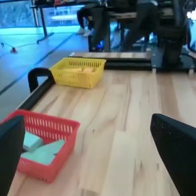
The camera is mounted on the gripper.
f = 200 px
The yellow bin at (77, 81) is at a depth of 60.3 centimetres.
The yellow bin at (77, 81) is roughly 16.3 centimetres across.
